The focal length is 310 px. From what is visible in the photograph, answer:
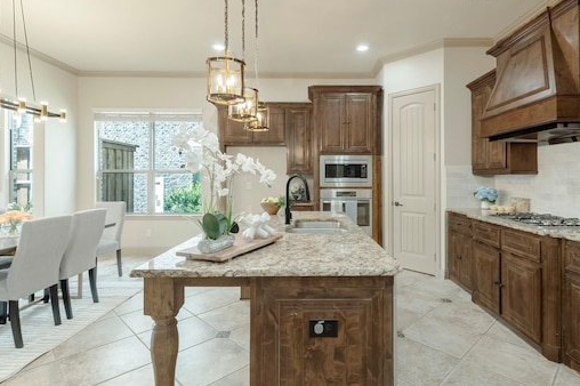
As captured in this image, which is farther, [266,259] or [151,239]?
[151,239]

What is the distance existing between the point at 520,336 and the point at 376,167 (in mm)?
2798

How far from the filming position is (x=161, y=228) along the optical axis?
5595 mm

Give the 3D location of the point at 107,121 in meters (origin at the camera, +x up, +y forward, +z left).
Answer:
(1.27, 5.61, 3.23)

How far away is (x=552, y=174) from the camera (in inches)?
121

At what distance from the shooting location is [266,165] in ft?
18.1

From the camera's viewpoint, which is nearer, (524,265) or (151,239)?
(524,265)

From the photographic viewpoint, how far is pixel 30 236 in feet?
7.87

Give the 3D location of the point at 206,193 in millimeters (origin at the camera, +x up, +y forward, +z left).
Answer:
(-11, 5516, 1473)

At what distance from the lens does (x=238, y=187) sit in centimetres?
565

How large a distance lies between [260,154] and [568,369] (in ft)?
15.3

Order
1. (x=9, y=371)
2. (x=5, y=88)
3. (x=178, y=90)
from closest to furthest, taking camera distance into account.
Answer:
(x=9, y=371) → (x=5, y=88) → (x=178, y=90)

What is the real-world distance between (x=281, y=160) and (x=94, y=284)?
3.31 metres

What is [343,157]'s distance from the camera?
15.6ft

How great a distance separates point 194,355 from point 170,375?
0.98 metres

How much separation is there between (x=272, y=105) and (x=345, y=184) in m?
1.83

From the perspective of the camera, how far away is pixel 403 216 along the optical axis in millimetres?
4430

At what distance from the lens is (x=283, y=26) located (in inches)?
149

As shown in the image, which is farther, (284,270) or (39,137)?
(39,137)

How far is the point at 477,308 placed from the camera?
10.1 feet

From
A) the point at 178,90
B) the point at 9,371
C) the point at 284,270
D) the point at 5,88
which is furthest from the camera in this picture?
the point at 178,90

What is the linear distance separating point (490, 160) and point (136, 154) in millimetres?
5589

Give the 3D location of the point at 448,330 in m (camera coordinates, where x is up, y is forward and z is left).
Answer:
(-1.18, 2.63, -1.36)
